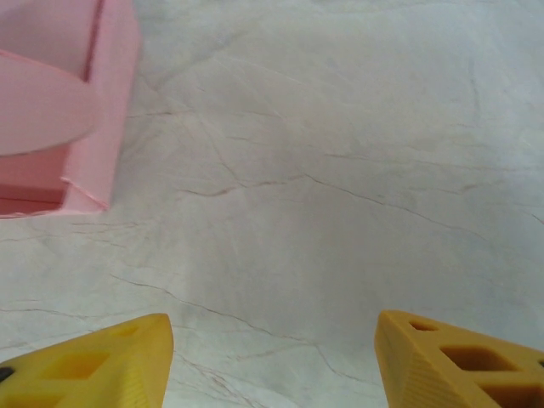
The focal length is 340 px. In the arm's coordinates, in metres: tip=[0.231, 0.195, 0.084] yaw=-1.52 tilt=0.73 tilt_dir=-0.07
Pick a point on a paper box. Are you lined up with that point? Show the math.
Paper box: pixel (49, 183)
Where the gripper would land, going straight down: (257, 317)
Gap right in the image ≈ -0.105 m
Gap up in the image ≈ 0.065 m
Image right, in the arm's axes = (cos(yaw), sin(yaw)) = (cos(-1.52), sin(-1.52)) = (0.051, -0.999)
Image up, in the arm's axes = (-sin(yaw), cos(yaw)) = (0.999, 0.051)
Move = gap right * image right + gap up * image up = -0.105 * (0.051, -0.999) + 0.065 * (0.999, 0.051) = (0.060, 0.108) m
New position = tip + move = (0.231, 0.195) + (0.060, 0.108) = (0.291, 0.303) m
Distance to move = sqrt(0.060^2 + 0.108^2) = 0.124 m
Lined up (within 0.02 m)? 0.124 >= 0.02, so no
